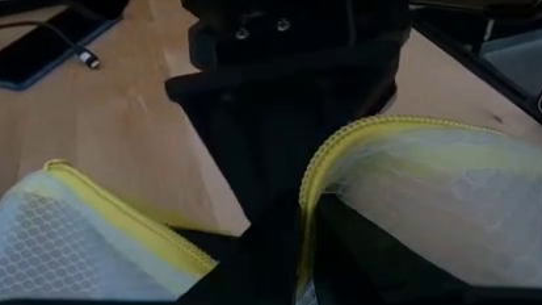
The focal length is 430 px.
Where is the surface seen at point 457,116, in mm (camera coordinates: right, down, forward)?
(143, -28, 332)

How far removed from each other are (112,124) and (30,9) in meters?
0.288

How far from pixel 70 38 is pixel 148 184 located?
9.56 inches

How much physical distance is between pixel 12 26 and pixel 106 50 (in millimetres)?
152

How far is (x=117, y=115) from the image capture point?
355 mm

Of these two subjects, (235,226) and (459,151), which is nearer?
(459,151)

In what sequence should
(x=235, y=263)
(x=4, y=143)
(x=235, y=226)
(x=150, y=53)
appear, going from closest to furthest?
1. (x=235, y=263)
2. (x=235, y=226)
3. (x=4, y=143)
4. (x=150, y=53)

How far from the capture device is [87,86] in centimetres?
38.9

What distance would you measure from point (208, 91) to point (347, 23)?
4.6cm

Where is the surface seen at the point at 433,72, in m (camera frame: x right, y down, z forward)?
(0.142, -0.070, 0.375)

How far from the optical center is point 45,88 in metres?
0.389

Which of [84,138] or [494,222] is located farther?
[84,138]

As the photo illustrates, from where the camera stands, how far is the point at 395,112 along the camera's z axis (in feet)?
1.113

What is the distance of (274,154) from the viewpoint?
0.130 metres

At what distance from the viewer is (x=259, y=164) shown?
0.131 metres

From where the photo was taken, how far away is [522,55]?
184.8 cm

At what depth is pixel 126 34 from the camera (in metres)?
0.456

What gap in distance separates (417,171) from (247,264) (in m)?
0.072

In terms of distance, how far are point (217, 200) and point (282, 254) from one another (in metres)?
0.218

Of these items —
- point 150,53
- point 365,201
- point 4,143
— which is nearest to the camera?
point 365,201

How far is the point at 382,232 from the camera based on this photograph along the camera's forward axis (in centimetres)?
7.9

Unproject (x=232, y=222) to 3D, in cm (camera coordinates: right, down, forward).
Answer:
(-2.5, 4.4, 27.1)

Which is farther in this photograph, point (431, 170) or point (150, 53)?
point (150, 53)
